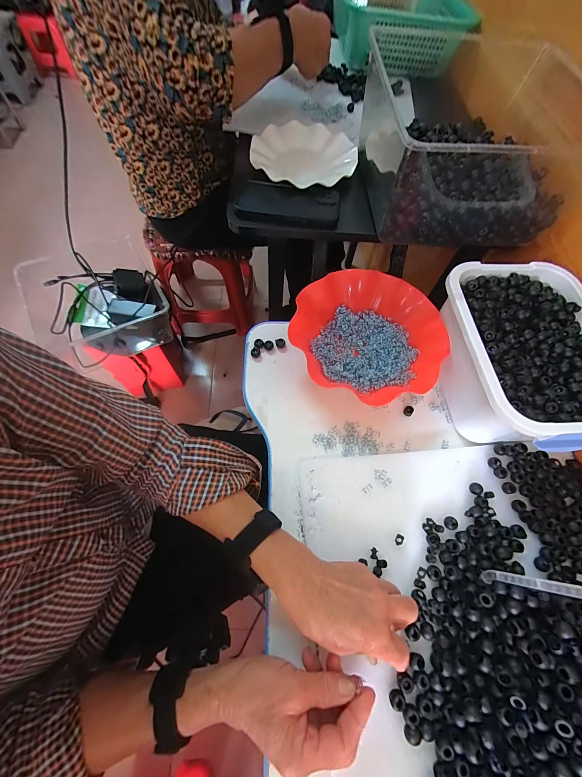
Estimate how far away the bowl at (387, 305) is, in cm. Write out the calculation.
Edges: (287, 336), (449, 336)
Actual size: about 25.1 cm
Size in pixels = 449 - 287 = 162 px
Focal length: about 290 px
Depth = focal length * actual size / size in pixels = 290 * 25.1 / 162 = 44.9 cm
